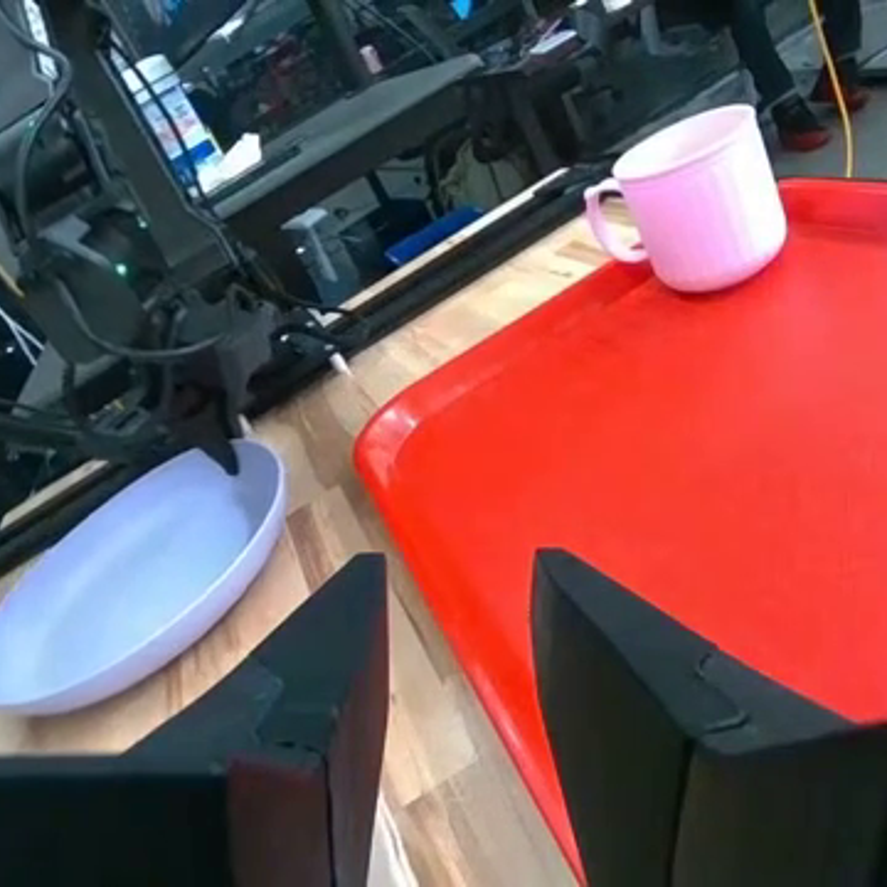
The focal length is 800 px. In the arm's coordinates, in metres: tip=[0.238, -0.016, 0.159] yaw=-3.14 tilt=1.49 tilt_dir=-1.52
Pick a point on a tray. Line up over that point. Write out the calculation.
Tray: pixel (809, 392)
Going straight down, the gripper lands: below the image
Error right in the image ~ 0.129 m
Error up in the image ~ 0.268 m
Image right, in the arm's axes = (cos(yaw), sin(yaw)) = (cos(-3.14), sin(-3.14)) = (-1.000, -0.002)
Image up, in the arm's axes = (-sin(yaw), cos(yaw)) = (0.002, -1.000)
Move = error right * image right + error up * image up = 0.129 * (-1.000, -0.002) + 0.268 * (0.002, -1.000) = (-0.128, -0.268) m
Goal = tip + move = (0.238, -0.016) + (-0.128, -0.268) = (0.110, -0.284) m
Distance to move = sqrt((-0.128)**2 + (-0.268)**2) = 0.297 m
Lined up before the move (within 0.02 m)? 0.297 >= 0.02, so no
